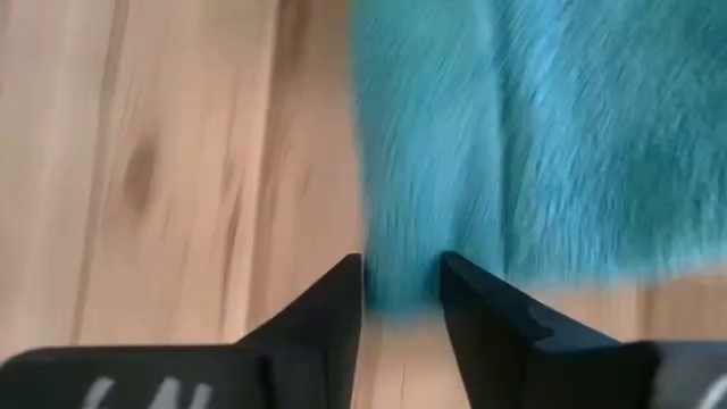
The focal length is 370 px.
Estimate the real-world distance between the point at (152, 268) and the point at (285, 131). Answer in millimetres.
85 millimetres
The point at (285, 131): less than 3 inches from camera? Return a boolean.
false
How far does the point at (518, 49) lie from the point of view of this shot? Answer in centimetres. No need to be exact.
12 centimetres
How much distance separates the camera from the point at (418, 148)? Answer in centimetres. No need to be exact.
12 centimetres
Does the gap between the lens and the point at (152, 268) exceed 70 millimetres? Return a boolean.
true
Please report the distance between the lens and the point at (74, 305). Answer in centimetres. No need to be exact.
17 centimetres
